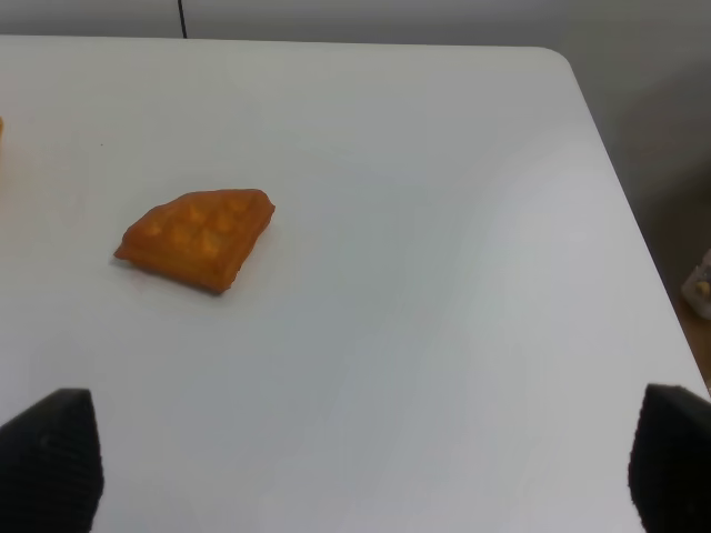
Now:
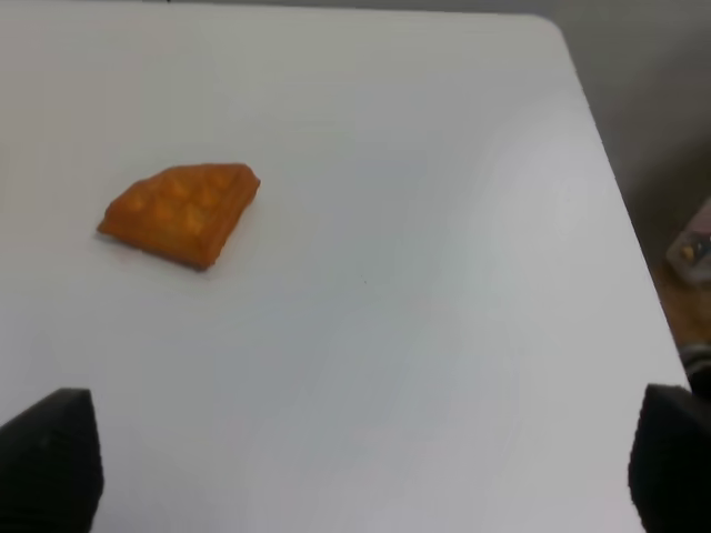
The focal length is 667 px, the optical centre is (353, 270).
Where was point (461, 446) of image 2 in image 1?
[482, 469]
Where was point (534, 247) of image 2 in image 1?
[551, 269]
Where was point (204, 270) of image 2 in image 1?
[221, 293]
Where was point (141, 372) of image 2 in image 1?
[156, 395]
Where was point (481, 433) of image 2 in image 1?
[502, 455]
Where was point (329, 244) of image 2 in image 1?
[344, 268]
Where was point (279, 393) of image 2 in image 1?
[295, 415]
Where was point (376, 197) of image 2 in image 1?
[390, 222]
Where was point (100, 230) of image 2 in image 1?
[117, 255]
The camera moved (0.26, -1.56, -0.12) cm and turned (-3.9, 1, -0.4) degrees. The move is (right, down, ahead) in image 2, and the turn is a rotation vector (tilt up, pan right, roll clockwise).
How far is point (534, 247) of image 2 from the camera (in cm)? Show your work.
In image 1: (551, 269)
Lens distortion: small
Corrected for the turn = (551, 269) rotated by (3.9, -1, 0.4) degrees = (539, 225)
Disparity in y = 225 - 247 = -22 px
Pixels from centre = 225 - 270 = -45 px
Depth = (focal length × move down - pixels from centre × move ahead) / disparity = (667 × (-1.56) - (-45) × (-0.12)) / (-22) = (-1040.52 - 5.4) / (-22) = -1045.92 / (-22) = 47.5 cm
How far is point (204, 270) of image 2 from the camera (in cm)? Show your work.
In image 1: (221, 293)
Lens distortion: small
Corrected for the turn = (221, 293) rotated by (3.9, -1, 0.4) degrees = (209, 247)
Disparity in y = 247 - 270 = -23 px
Pixels from centre = 247 - 270 = -23 px
Depth = (focal length × move down - pixels from centre × move ahead) / disparity = (667 × (-1.56) - (-23) × (-0.12)) / (-23) = (-1040.52 - 2.76) / (-23) = -1043.28 / (-23) = 45.4 cm
